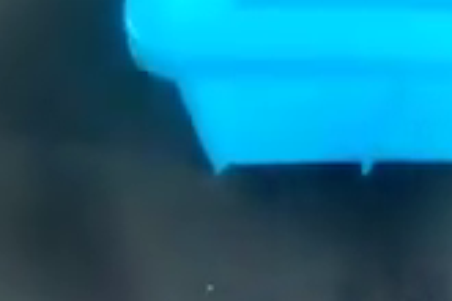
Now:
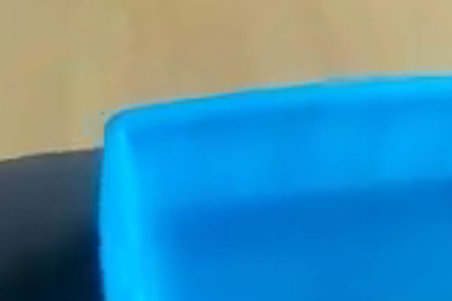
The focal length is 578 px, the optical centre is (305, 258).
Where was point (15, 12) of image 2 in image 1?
out of view
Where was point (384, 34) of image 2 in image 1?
out of view
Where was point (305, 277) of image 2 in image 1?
out of view
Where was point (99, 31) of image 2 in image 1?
out of view
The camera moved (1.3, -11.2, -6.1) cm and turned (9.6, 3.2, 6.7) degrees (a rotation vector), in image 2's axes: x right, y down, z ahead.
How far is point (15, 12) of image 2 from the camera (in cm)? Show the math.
In image 1: out of view, so can't triangulate
Estimated depth ≈ 119.1 cm
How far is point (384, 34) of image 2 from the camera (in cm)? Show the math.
In image 1: out of view, so can't triangulate
Estimated depth ≈ 120.1 cm
